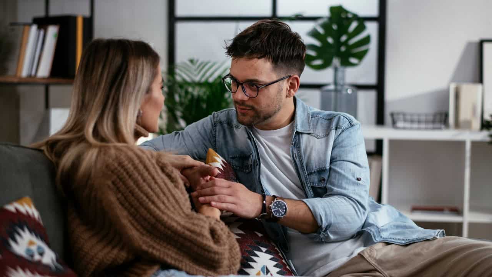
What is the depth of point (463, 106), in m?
3.242
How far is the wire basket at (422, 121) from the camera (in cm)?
327.0
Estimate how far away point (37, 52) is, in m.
3.127
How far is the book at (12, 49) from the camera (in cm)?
357.6
